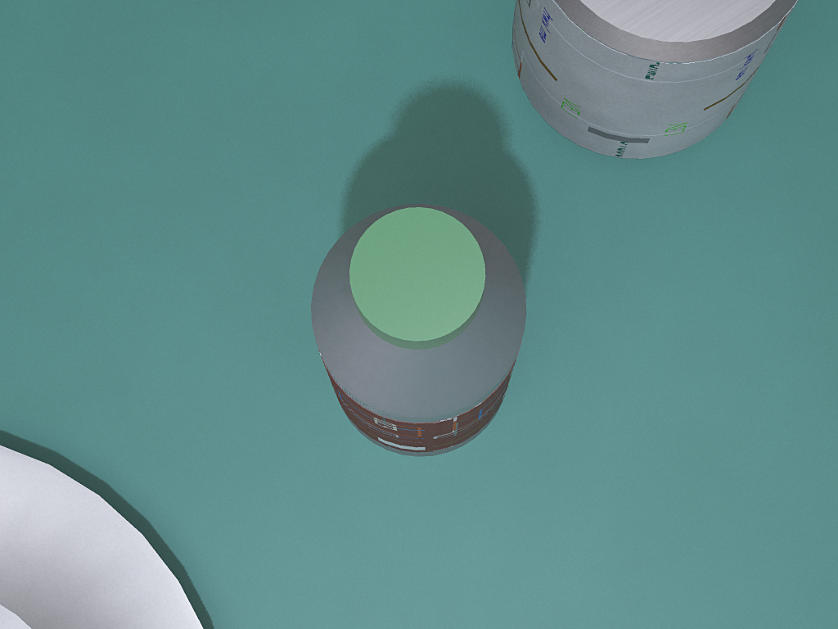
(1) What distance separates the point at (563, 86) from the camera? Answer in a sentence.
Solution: It's about 22 inches away.
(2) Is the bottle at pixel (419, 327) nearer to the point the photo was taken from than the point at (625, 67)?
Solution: yes
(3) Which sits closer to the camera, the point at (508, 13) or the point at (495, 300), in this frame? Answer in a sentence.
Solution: The point at (495, 300) is nearer.
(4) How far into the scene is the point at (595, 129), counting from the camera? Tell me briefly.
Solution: 23 inches, roughly.
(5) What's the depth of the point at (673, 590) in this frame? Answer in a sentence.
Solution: The point at (673, 590) sits about 23 inches away.
